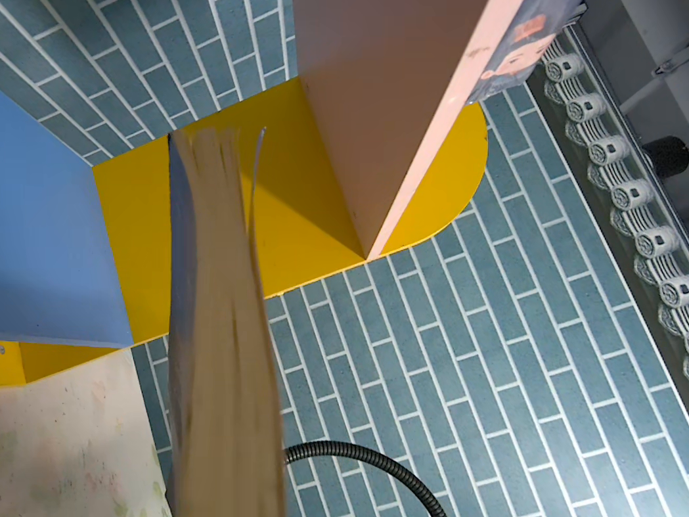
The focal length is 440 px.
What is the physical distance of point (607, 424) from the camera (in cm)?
82.6

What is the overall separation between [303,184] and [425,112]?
270 millimetres

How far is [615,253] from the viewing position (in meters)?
0.865

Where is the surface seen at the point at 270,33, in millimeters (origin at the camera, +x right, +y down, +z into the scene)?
(-109, -291, 619)

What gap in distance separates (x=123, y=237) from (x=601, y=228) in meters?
0.767

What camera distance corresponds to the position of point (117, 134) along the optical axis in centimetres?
65.3

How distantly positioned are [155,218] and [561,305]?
0.683 meters

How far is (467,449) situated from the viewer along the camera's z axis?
809 mm

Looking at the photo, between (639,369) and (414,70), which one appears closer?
(414,70)

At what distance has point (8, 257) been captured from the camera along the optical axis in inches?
10.04

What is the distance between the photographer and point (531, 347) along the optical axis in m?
0.838

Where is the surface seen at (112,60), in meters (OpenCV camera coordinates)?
(-0.294, -0.237, 0.513)

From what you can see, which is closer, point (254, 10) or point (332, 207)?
point (332, 207)

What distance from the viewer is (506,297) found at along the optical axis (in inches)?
33.44

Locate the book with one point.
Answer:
(221,359)

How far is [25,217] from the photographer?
28.8cm

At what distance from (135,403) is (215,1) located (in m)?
0.582

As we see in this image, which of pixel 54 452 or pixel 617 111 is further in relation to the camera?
pixel 617 111
